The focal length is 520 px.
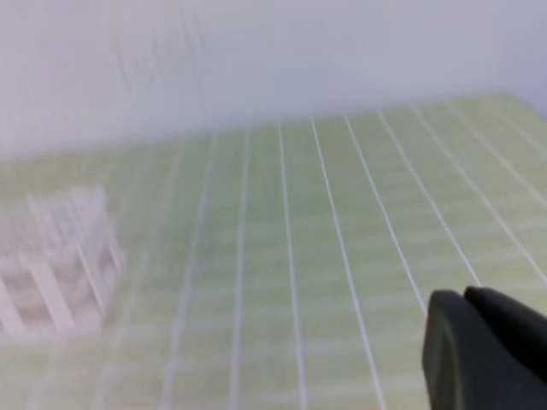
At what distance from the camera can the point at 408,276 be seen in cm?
41.8

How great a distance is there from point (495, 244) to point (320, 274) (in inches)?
5.80

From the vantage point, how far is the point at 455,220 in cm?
47.8

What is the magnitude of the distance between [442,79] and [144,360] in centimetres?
58.6

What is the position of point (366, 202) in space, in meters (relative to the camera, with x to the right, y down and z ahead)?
(0.104, -0.017, 0.531)

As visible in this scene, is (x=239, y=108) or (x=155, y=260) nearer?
(x=155, y=260)

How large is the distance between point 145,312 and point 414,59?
0.531 m

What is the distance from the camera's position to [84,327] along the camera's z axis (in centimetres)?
42.5

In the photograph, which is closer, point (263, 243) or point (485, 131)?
point (263, 243)

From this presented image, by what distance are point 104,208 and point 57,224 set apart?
1.63 inches

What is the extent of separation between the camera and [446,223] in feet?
1.562

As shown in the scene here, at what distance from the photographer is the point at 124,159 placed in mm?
748

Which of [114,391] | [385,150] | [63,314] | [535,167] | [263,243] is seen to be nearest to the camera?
[114,391]

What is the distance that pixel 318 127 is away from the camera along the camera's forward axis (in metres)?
0.737

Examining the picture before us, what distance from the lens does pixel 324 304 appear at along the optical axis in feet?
1.325

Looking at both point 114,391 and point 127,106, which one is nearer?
point 114,391

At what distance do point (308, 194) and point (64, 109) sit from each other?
430 mm

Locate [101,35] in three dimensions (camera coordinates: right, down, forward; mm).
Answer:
(-226, -256, 728)

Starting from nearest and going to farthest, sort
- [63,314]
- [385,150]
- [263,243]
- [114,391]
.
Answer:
1. [114,391]
2. [63,314]
3. [263,243]
4. [385,150]

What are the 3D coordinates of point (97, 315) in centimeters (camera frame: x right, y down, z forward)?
(-13.7, 7.9, 42.9)

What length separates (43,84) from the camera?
30.03 inches

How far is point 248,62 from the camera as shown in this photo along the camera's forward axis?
0.744 meters

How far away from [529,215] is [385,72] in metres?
0.352
